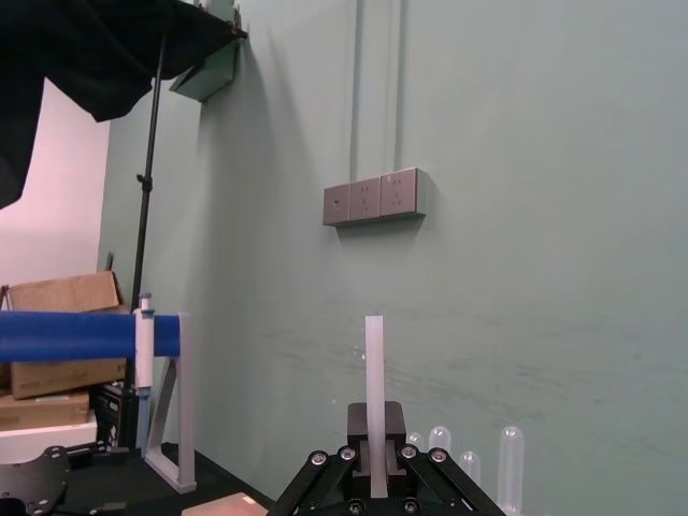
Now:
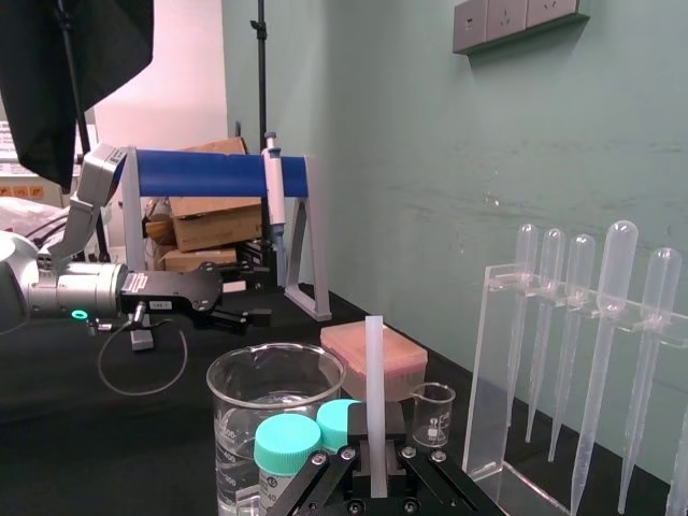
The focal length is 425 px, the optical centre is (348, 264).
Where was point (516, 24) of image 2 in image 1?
[372, 211]
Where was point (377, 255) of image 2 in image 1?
[251, 403]
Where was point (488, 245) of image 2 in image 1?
[357, 397]
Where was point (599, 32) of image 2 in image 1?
[433, 227]
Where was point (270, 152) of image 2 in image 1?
[143, 312]
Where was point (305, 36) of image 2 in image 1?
[191, 186]
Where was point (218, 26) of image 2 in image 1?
[102, 161]
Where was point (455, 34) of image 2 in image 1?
[325, 210]
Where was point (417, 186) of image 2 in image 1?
[292, 336]
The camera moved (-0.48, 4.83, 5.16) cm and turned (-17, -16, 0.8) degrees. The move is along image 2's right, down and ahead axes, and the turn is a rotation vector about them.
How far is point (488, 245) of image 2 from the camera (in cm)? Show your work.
Same point in image 1: (357, 397)
Lens distortion: small
With the camera's turn undone = (357, 397) rotated by (17, 16, -0.8) degrees = (478, 268)
Parallax in y = 268 - 245 = 23 px
Pixels from centre = 268 - 264 = 4 px
Depth = (focal length * move down - pixels from centre * move ahead) / parallax = (425 * 4.83 - 4 * 5.16) / 23 = (2052.75 - 20.64) / 23 = 2032.11 / 23 = 88.4 cm
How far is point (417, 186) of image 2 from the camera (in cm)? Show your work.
Same point in image 1: (292, 336)
Lens distortion: small
With the camera's turn undone = (292, 336) rotated by (17, 16, -0.8) degrees = (412, 208)
Parallax in y = 208 - 186 = 22 px
Pixels from centre = 208 - 264 = -56 px
Depth = (focal length * move down - pixels from centre * move ahead) / parallax = (425 * 4.83 - (-56) * 5.16) / 22 = (2052.75 - (-288.96)) / 22 = 2341.71 / 22 = 106.4 cm
